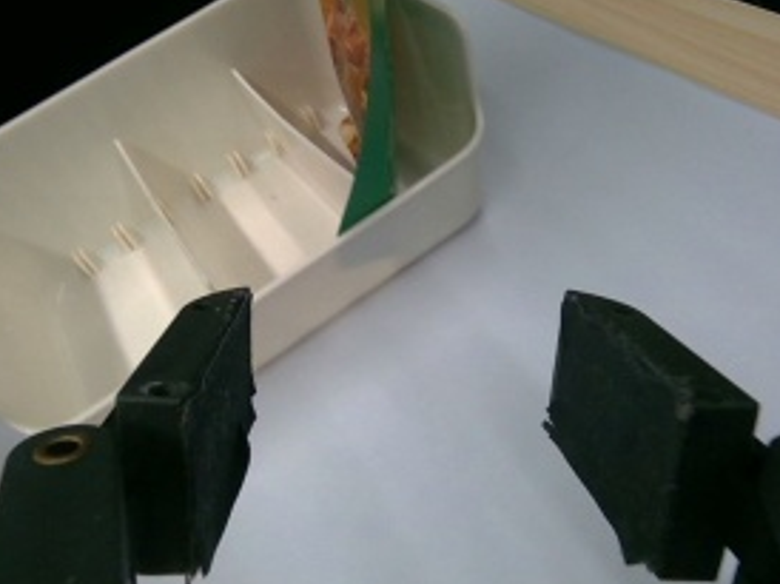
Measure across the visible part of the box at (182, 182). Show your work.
Real span ≈ 16.1 cm
Edge pixels: (111, 61), (281, 351)
Span in pixels = √((281 − 111)² + (351 − 61)²) = 336 px
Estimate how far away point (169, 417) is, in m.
0.069
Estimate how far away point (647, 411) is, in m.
0.075
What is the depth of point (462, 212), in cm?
27.7
